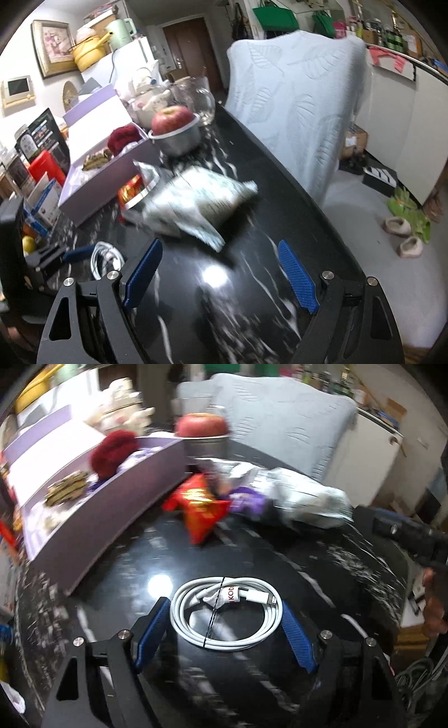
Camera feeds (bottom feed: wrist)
**Question:** Tell me the distance from the viewpoint to point [313, 636]. No need to be exact. Say it as you would aloud.
**Answer:** three inches

**Question:** How far is point [195, 609] from me, looking through this camera? No need to be exact. Say it as you would aloud.
**Answer:** five inches

**Question:** Depth of point [195, 696] from the viewer? No need to be exact. Say it as you would aloud.
**Answer:** three inches

**Question:** How far is it from point [270, 411] over to point [345, 553]? No need to be exact. Say it as you would aloud.
**Answer:** seventeen inches

